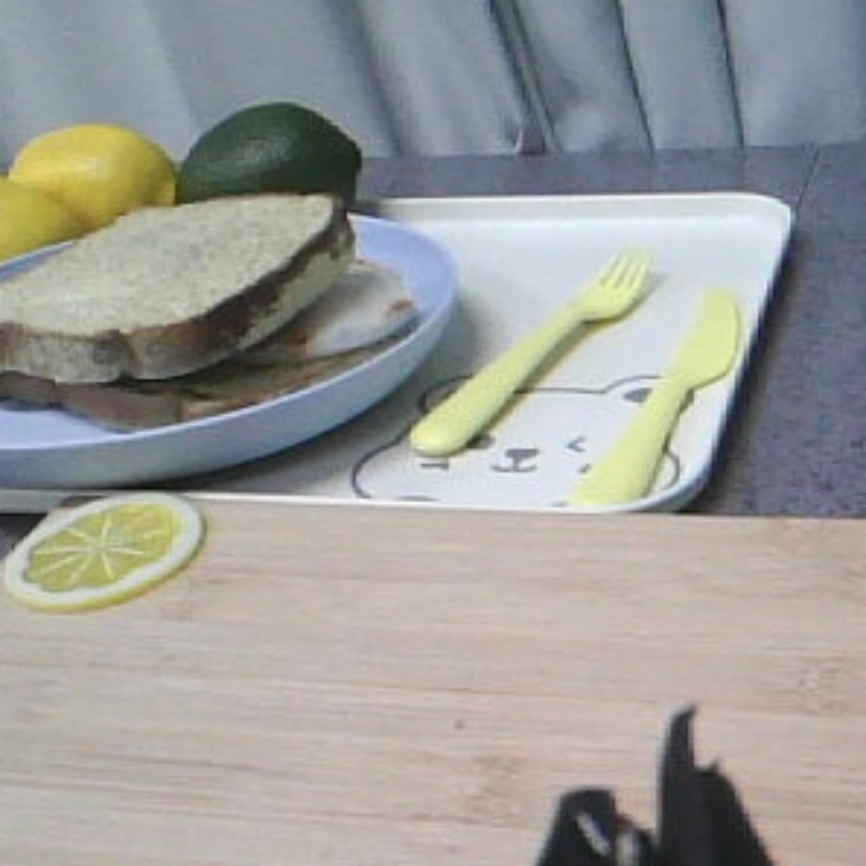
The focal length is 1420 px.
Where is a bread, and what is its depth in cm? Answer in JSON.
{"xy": [161, 293], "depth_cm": 49.5}
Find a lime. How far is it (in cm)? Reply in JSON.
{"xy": [278, 147], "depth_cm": 63.6}
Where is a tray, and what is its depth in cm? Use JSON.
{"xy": [526, 255], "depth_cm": 64.3}
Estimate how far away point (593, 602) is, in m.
0.40
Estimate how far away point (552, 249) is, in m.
0.65
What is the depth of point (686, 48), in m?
0.72
